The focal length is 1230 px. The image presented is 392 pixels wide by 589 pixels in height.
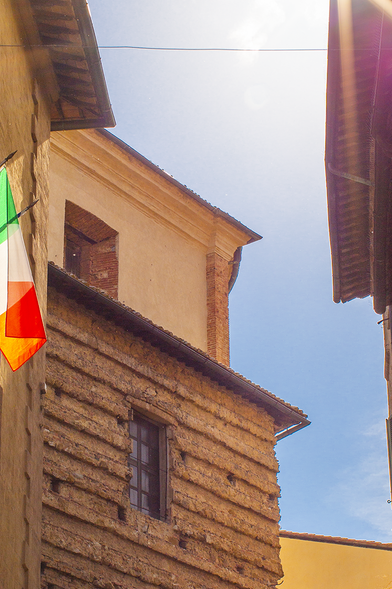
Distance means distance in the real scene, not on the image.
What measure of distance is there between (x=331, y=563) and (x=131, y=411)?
40.8ft

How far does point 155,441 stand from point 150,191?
187 inches

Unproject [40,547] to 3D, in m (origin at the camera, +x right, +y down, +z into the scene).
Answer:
(-1.50, 2.44, 11.87)

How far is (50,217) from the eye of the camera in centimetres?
1739

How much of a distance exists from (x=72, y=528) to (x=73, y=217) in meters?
5.68

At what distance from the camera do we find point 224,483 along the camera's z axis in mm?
17698

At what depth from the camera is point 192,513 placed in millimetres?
16770

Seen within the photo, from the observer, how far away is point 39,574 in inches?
450

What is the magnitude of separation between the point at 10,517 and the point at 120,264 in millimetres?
8746

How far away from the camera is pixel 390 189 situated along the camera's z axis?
1117 cm

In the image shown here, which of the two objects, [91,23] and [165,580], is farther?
[165,580]

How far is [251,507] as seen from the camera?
18129 millimetres

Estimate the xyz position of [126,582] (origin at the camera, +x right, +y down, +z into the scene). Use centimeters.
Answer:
(-85, 350, 1500)

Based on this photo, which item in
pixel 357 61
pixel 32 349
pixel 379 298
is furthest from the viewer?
pixel 379 298

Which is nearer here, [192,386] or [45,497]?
[45,497]

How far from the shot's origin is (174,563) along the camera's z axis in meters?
16.1

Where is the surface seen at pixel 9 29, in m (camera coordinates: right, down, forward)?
(-1.74, -2.47, 11.42)

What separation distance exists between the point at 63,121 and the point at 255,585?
766 centimetres

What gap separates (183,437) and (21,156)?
6401mm

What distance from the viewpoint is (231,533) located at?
57.4 feet

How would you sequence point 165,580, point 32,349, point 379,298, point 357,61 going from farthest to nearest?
1. point 165,580
2. point 379,298
3. point 357,61
4. point 32,349

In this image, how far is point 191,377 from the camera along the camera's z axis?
694 inches
